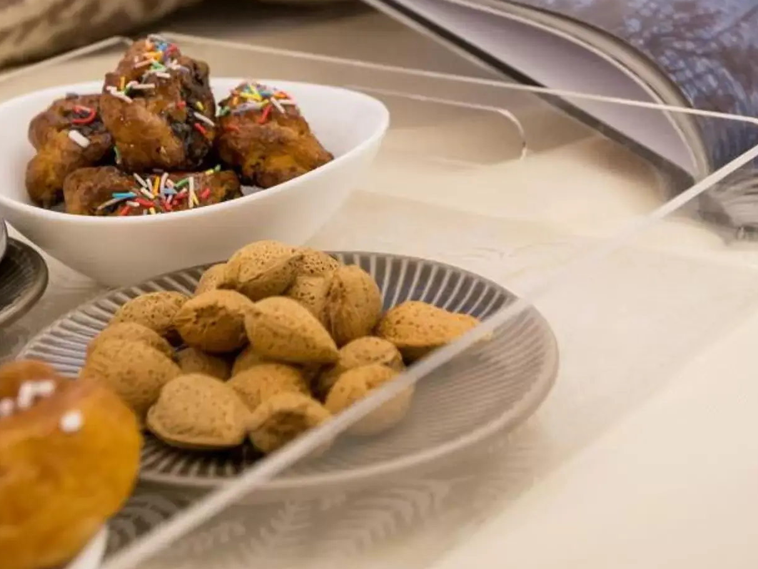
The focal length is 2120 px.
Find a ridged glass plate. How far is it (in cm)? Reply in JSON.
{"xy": [433, 412], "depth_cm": 55.1}
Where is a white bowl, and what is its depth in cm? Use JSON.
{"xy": [174, 230], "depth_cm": 64.3}
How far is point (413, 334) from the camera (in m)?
0.579
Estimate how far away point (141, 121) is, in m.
0.681
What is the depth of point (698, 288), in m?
0.649
